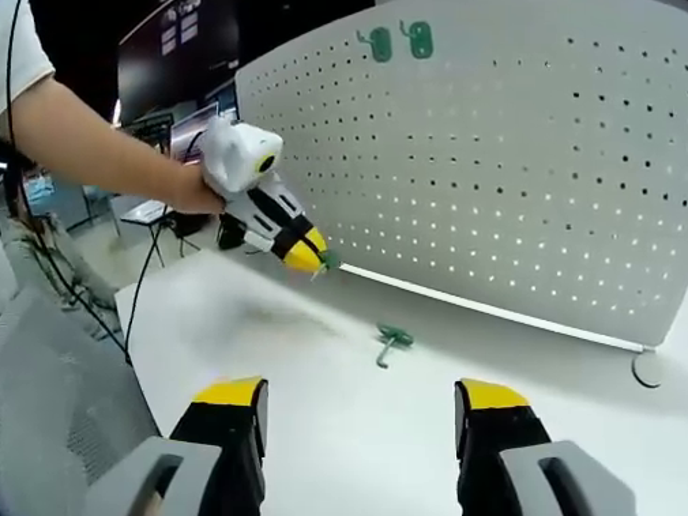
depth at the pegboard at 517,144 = 22 cm
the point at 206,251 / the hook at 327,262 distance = 44 cm
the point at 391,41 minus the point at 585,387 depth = 7 cm
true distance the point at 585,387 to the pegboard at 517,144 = 25 cm
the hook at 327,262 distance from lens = 32 cm
